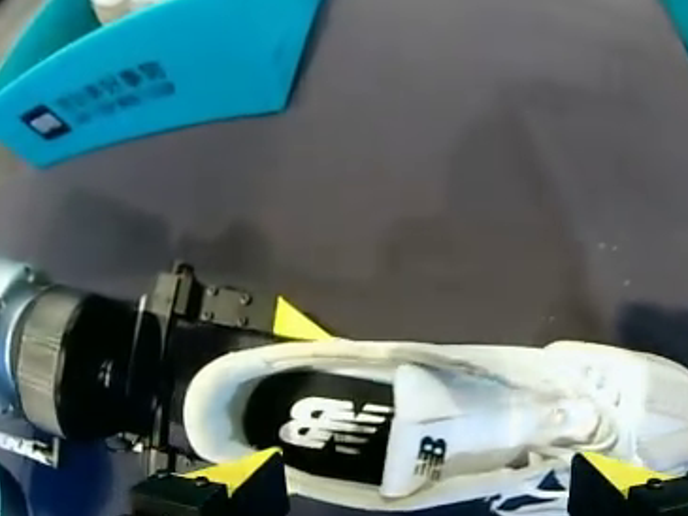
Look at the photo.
(1) For my depth test, please say which of the insole at x=310, y=419 and the white tongue at x=432, y=430 is the farther object.
Solution: insole
(2) Range to the surface at x=551, y=430, in centimetres? A rough figure will do. Just the number.
Solution: 14
(3) So is the surface at x=323, y=123 further from the camera than 20 cm, would you say?
Solution: Yes
(4) Identify the one closer to the camera: the surface at x=283, y=177 or the surface at x=249, y=471.
Solution: surface at x=249, y=471
(5) Guess how far the surface at x=144, y=434 is from the lens. In centimetres, please. A rough figure will do. Just the number.
Solution: 19
(6) From where this photo was taken, how far away is the surface at x=268, y=238, in centimetres? A rough figure will do. Just the number.
Solution: 29
